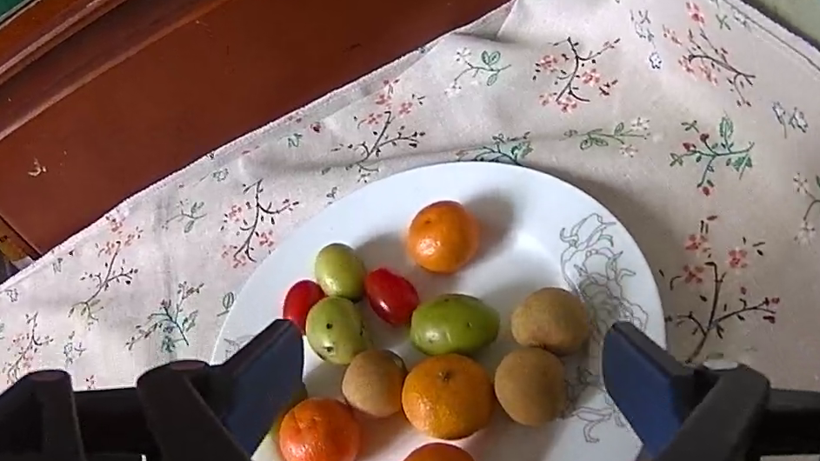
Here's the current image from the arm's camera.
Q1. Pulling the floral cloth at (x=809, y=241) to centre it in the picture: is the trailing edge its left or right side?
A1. right

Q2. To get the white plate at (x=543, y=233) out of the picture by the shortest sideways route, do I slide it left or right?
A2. right

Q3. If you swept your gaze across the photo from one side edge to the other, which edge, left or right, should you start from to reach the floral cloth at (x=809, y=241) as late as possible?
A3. left

